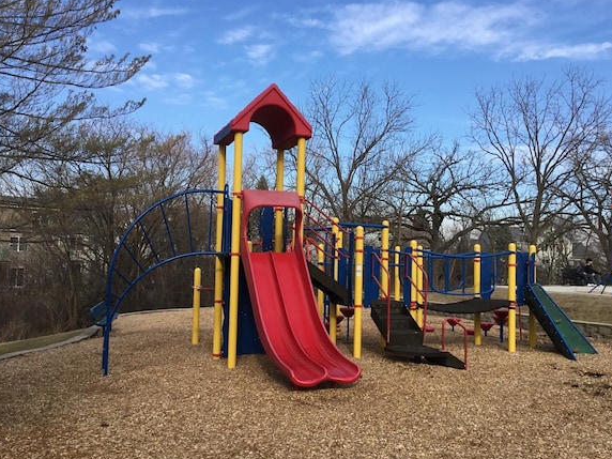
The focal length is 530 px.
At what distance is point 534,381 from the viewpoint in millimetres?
6499

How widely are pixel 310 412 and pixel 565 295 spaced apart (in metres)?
11.0

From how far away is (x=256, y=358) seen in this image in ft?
25.0

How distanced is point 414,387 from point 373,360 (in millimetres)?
1681

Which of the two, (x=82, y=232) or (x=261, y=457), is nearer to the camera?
(x=261, y=457)

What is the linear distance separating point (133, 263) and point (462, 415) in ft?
66.7

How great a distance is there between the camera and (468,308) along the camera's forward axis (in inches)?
327

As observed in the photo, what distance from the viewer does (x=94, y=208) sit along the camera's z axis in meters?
14.1

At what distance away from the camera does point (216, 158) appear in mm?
24957

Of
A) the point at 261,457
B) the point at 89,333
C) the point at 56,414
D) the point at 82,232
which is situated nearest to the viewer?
the point at 261,457

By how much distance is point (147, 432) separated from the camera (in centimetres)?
445

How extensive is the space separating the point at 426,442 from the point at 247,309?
4.05 meters

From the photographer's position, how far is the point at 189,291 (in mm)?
24616

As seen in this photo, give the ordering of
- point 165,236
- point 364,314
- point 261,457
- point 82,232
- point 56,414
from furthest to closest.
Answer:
point 165,236, point 82,232, point 364,314, point 56,414, point 261,457

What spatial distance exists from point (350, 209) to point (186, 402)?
19.1 metres

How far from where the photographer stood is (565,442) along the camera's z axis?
14.0 feet

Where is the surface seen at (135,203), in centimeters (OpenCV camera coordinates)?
(-629, -95, 1963)

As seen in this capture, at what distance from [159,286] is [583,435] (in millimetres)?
21904

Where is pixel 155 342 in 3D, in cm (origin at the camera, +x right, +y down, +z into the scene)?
(-259, 196, 917)

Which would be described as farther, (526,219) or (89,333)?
(526,219)

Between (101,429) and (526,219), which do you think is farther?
(526,219)

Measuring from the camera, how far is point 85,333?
10.7 meters

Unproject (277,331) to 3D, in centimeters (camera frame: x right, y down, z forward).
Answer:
(-36, 130, 673)
